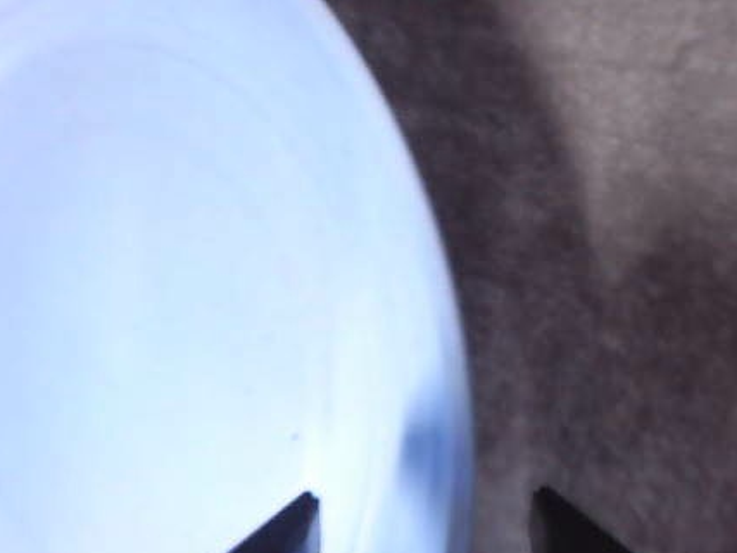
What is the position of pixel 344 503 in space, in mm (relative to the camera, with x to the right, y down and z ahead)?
(-4, 42, 142)

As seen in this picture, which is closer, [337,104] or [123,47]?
[337,104]

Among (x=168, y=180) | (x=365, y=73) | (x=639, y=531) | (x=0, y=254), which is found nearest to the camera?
(x=639, y=531)

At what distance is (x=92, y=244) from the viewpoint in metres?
0.17

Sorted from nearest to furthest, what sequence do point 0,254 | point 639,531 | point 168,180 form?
point 639,531, point 168,180, point 0,254

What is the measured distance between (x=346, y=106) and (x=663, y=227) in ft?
0.19

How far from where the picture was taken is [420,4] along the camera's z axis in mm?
131

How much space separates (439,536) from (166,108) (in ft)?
0.32

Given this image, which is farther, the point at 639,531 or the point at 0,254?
the point at 0,254

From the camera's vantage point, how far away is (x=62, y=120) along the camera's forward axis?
6.92 inches

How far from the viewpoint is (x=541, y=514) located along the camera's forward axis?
0.11 m

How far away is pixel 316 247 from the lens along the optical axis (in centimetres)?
14.2

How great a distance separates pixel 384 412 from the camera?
13.7cm

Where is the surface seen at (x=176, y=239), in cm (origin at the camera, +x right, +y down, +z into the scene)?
(-3.8, -0.7, 15.9)

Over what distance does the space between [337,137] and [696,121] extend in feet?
0.20

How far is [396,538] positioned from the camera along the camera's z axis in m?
0.14

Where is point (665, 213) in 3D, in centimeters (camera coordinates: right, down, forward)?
(4.3, -0.9, 11.1)

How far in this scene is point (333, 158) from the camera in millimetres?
140

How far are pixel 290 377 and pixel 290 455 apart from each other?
0.049ft

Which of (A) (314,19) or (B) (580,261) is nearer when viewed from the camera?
(B) (580,261)

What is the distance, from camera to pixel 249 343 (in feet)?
0.49

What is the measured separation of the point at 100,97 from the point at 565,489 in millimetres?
121

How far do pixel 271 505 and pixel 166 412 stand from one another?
0.03m
